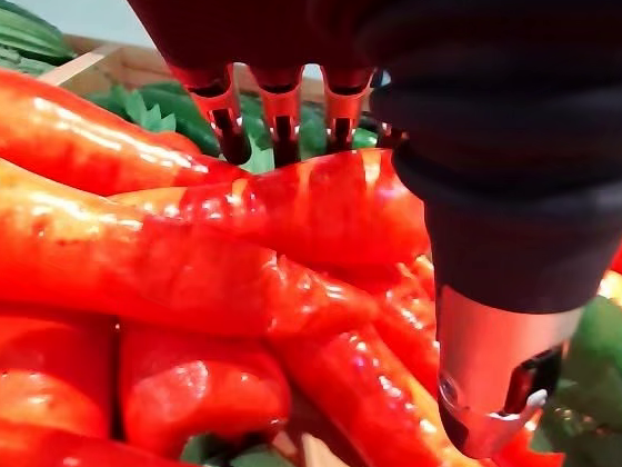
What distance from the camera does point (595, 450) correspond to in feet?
0.26

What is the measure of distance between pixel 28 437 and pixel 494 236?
0.09m

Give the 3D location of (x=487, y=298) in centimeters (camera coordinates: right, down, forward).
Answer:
(3.3, 1.2, 6.1)

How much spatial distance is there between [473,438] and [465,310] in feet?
0.10

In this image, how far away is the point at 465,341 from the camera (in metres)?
0.07

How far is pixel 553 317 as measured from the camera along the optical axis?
5.9cm

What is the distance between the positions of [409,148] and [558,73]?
24 mm

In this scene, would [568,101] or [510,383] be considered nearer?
[568,101]

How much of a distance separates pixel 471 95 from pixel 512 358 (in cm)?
4.9

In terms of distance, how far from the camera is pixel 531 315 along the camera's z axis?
0.193 feet

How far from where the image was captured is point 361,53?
0.06 metres

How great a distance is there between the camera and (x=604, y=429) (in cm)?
7.9

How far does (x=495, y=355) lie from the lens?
0.06 metres

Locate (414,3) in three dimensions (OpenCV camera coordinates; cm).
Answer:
(1.4, -3.1, 4.7)

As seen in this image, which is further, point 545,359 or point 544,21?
point 545,359

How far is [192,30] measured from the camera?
8.2 cm

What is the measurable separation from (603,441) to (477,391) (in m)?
0.04

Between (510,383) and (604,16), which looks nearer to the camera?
(604,16)

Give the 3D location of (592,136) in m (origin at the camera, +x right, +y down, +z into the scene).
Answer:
(0.036, -0.012, 0.043)

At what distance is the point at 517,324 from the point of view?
6.0cm
